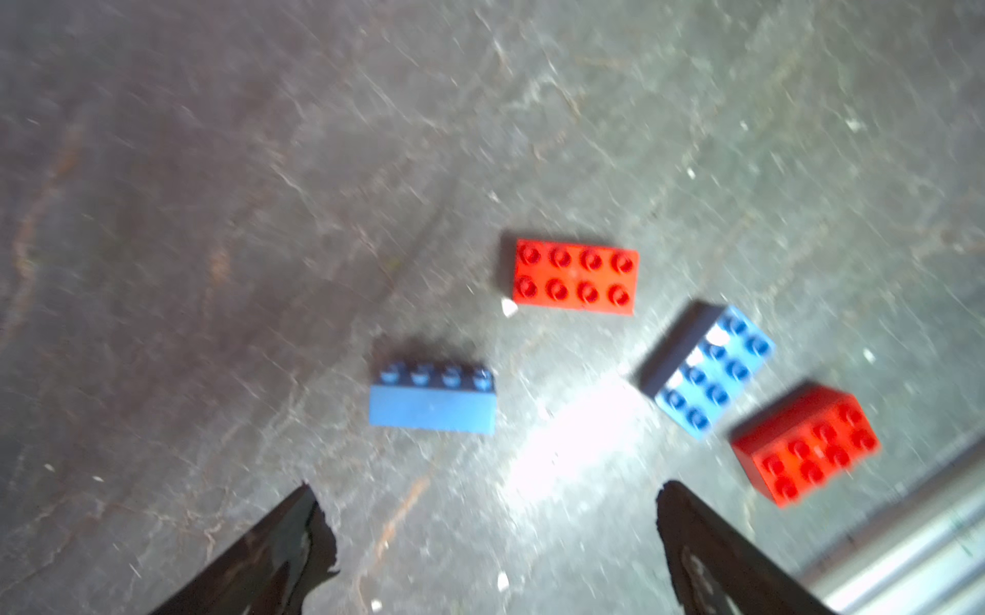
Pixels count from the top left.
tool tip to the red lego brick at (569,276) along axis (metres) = 0.107
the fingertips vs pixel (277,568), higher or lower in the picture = higher
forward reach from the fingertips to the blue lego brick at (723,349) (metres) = 0.091
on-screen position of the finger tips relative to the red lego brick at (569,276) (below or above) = below
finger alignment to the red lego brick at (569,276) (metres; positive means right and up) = +0.043, +0.018
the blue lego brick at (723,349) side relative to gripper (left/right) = right
